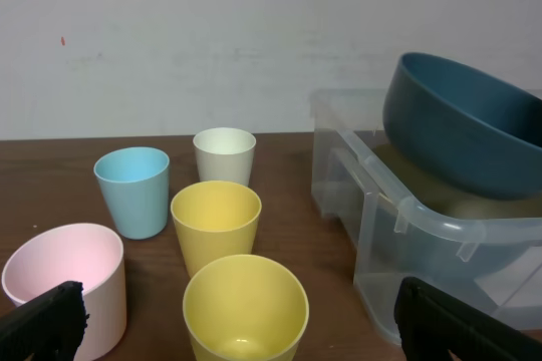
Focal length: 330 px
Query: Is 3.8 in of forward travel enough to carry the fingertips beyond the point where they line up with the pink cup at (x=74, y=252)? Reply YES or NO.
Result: NO
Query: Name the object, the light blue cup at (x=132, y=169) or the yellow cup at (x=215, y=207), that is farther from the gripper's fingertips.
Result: light blue cup
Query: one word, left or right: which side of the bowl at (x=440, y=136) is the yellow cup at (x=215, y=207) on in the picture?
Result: left
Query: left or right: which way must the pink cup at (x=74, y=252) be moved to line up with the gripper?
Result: right
